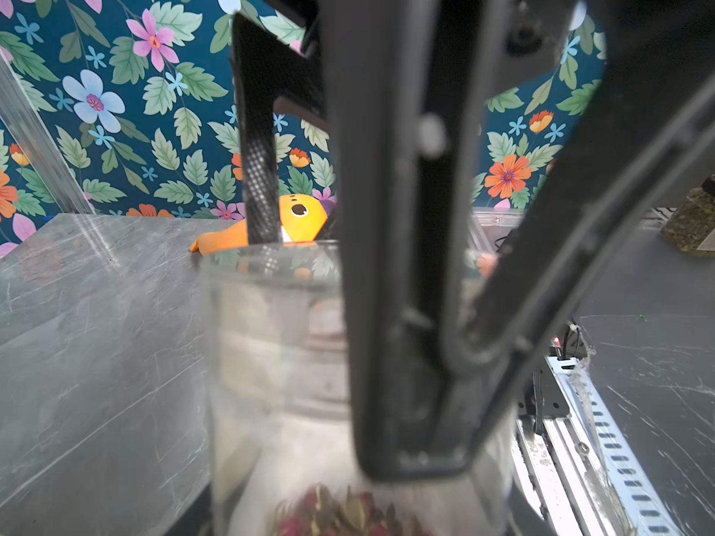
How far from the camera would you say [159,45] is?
1.529 ft

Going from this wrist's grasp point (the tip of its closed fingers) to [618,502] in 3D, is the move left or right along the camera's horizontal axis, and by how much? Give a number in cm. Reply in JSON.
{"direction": "right", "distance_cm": 24.7}

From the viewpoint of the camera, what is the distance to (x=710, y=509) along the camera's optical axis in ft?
0.90

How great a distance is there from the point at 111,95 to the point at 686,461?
903 millimetres

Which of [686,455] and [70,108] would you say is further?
[70,108]

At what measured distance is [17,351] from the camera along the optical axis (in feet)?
1.23

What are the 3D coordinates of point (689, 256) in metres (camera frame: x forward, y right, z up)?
(0.564, 0.649, 0.021)

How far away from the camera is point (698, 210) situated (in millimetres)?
550

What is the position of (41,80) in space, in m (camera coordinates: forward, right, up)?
(0.495, -0.504, 0.282)

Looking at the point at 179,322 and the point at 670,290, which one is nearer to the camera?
the point at 179,322

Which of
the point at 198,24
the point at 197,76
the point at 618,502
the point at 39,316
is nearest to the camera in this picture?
the point at 618,502

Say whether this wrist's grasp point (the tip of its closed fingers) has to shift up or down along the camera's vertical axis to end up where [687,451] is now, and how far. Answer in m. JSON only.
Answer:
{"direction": "down", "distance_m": 0.134}

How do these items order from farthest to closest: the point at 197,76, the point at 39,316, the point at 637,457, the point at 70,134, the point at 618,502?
the point at 70,134 → the point at 197,76 → the point at 39,316 → the point at 637,457 → the point at 618,502

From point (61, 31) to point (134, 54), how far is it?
0.316 ft

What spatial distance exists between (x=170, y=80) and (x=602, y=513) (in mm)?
759

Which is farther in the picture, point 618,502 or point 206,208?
point 206,208

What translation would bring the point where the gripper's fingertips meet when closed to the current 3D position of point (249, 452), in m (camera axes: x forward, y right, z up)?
(-0.038, -0.023, 0.019)

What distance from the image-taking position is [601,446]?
311mm

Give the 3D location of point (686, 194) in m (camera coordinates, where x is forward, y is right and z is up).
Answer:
(0.610, 0.695, 0.146)

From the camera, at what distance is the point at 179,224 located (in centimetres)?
57.9

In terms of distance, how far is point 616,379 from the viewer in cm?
36.9

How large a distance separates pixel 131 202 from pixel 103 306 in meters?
0.28

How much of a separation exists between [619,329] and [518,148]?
0.33 m

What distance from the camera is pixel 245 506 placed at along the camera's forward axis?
6.5 cm

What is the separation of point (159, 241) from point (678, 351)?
0.82 meters

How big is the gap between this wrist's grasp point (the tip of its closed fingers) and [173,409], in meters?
0.32

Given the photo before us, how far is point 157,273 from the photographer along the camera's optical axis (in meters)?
0.48
